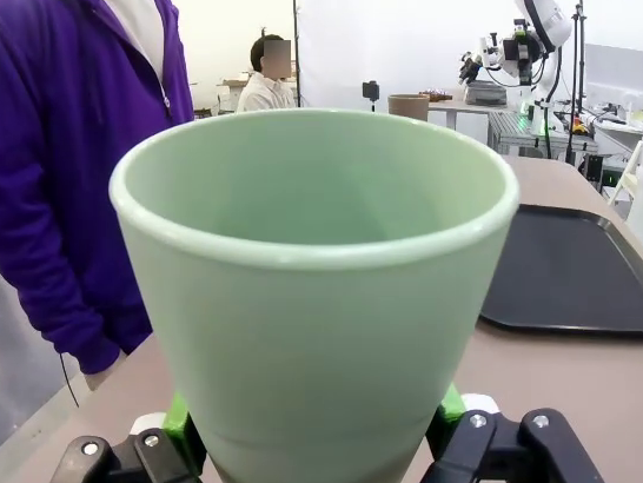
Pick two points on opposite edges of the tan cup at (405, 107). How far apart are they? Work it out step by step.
Physical size ≈ 7.9 cm
Edges: (389, 107), (428, 107)
Size in the image = 428 − 389 = 39 px
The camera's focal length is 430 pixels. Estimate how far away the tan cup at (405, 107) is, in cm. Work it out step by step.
Distance from the camera = focal length × physical size ÷ size in the image = 430 × 7.9 ÷ 39 = 87.1 cm
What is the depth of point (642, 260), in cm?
46.2
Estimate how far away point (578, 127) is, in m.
2.083
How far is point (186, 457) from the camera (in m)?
0.099
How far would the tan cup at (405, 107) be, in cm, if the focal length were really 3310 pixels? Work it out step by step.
Distance from the camera = focal length × physical size ÷ size in the image = 3310 × 7.9 ÷ 39 = 670.5 cm
